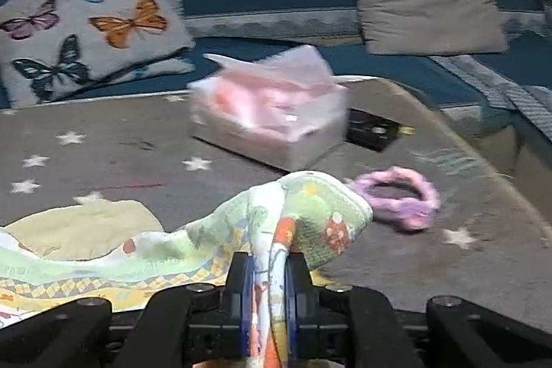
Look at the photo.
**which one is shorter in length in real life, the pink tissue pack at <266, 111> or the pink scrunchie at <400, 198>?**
pink scrunchie

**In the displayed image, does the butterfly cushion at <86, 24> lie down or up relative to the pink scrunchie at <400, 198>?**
up

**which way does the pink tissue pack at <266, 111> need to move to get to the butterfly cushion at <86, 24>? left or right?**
left

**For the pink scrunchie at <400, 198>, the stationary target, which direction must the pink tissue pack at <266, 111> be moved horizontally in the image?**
right

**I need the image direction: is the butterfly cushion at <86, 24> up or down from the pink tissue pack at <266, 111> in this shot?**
up

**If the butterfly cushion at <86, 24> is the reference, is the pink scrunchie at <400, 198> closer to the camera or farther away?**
closer

